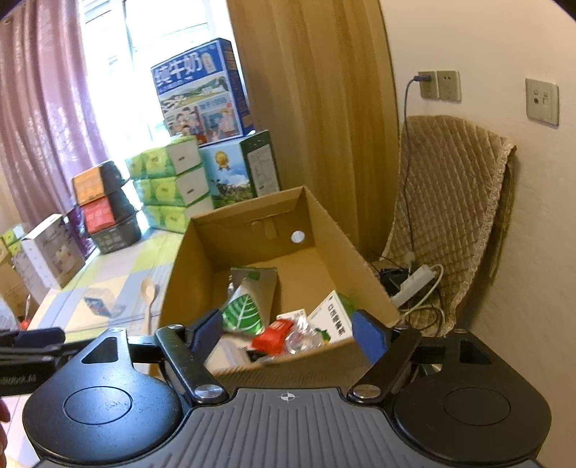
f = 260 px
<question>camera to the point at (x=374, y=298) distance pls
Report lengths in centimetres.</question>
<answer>24.5 cm</answer>
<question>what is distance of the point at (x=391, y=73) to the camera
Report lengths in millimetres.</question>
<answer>727 mm</answer>
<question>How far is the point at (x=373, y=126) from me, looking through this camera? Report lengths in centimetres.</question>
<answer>81.9 cm</answer>
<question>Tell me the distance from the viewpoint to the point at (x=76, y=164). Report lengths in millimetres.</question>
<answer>1291 mm</answer>
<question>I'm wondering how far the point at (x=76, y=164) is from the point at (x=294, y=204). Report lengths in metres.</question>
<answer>1.673 m</answer>
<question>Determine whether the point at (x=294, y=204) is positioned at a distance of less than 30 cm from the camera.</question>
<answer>nope</answer>
